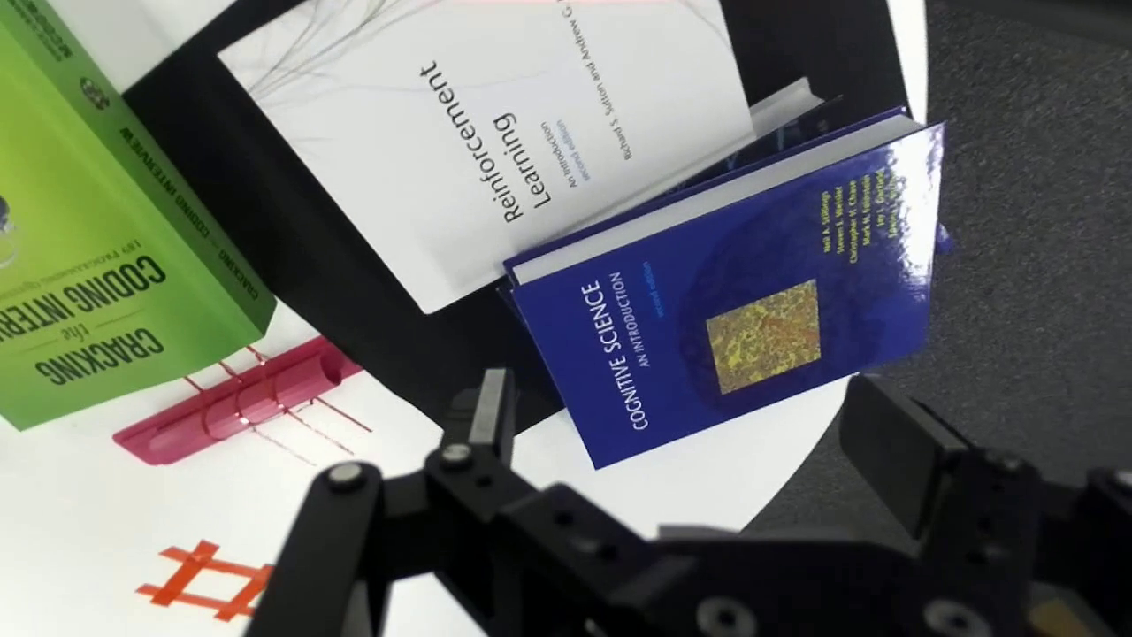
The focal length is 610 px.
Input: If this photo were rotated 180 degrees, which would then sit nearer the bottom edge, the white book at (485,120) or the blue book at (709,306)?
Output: the white book
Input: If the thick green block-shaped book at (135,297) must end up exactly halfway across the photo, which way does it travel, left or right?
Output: right
